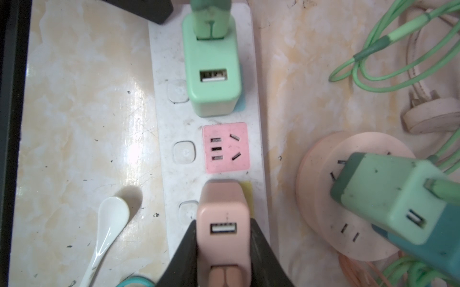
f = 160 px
> By the rule that equal-sized things look smaller with distance, which of two equal-sized objects at these positions would seem largest, the green charger or the round peach socket hub?
the green charger
> Would the round peach socket hub need a longer hook than the pink plug to pull it in to the camera?
yes
> If an outpainting tool extended the scene outward past the green charger, away from the round peach socket hub, which border would grow, right or left?
left
> Would it be a mistake to describe the pink plug as being to the left of the round peach socket hub in this photo?
no
> Raising the minimum range of a depth filter until one of the white power strip or the pink plug is dropped, which goes first?
the pink plug
